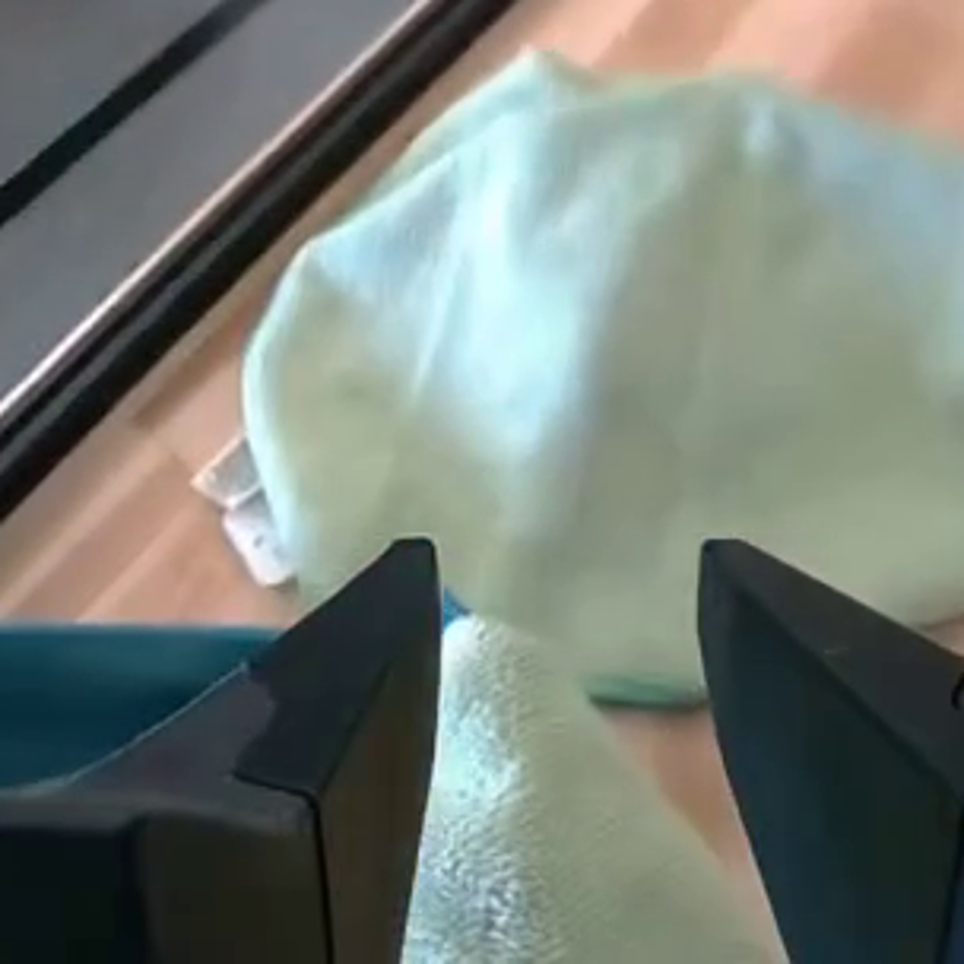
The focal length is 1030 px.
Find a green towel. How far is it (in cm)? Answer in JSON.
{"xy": [692, 312], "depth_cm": 34.3}
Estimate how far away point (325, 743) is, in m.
0.064
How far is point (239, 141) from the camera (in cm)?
160.6
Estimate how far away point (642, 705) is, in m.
0.318
